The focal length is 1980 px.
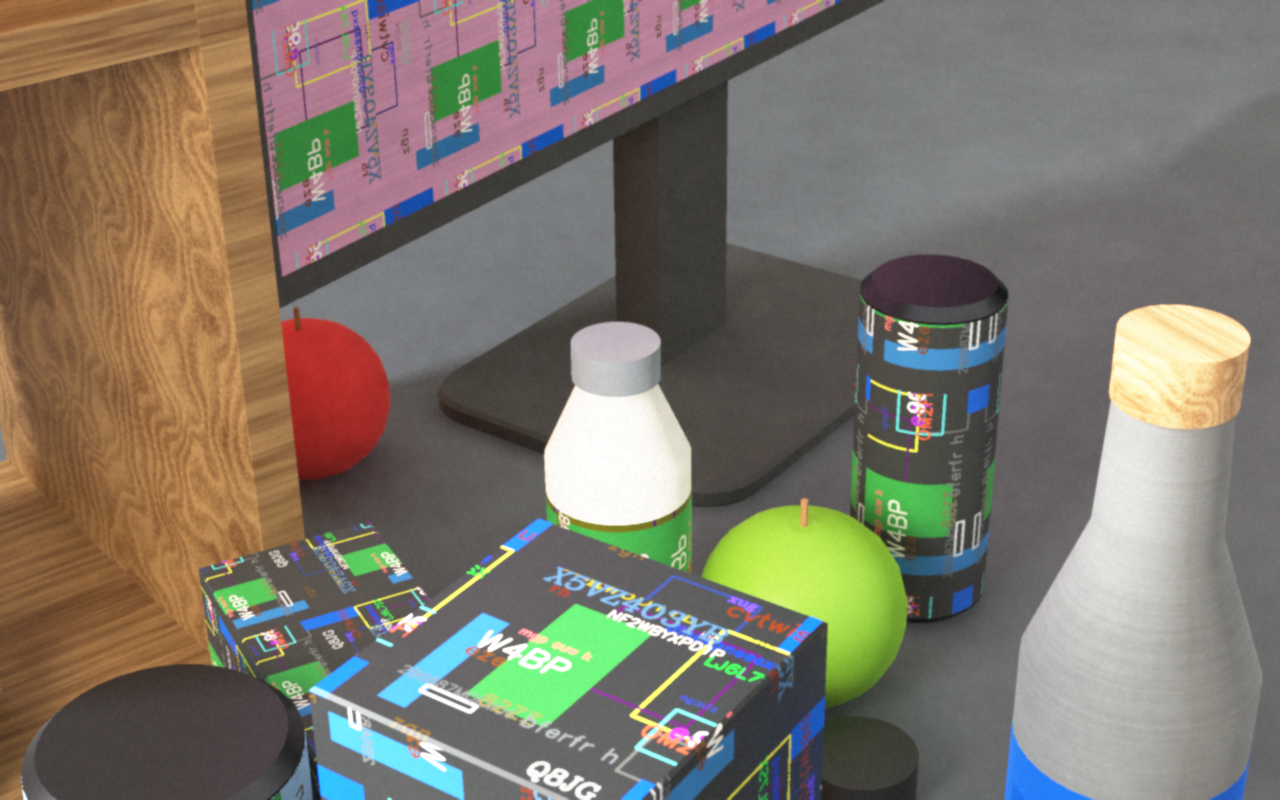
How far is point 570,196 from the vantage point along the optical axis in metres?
1.130

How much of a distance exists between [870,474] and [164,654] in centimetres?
26.6

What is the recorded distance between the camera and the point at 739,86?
1288 mm

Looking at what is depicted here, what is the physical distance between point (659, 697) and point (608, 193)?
30.41 inches

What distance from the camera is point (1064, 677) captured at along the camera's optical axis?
48.6 centimetres

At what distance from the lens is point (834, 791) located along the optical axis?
2.130 feet

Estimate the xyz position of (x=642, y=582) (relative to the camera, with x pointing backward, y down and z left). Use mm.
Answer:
(-416, 38, -1)

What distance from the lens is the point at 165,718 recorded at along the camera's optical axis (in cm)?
53.3

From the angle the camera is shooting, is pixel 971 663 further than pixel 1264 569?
No

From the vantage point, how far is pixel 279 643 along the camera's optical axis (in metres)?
0.592

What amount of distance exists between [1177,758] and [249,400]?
0.992 feet

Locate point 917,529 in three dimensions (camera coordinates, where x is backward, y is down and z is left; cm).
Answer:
(-73.2, 4.8, -10.3)

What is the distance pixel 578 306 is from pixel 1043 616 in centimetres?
51.0

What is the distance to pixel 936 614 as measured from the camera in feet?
2.462

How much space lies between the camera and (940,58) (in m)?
1.331

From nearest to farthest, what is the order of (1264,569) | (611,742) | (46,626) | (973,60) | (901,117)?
(611,742) → (46,626) → (1264,569) → (901,117) → (973,60)

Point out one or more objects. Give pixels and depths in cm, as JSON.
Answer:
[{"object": "can", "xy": [929, 423], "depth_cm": 71.0}, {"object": "monitor", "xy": [518, 107], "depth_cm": 76.4}]

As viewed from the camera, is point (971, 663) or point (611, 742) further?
point (971, 663)
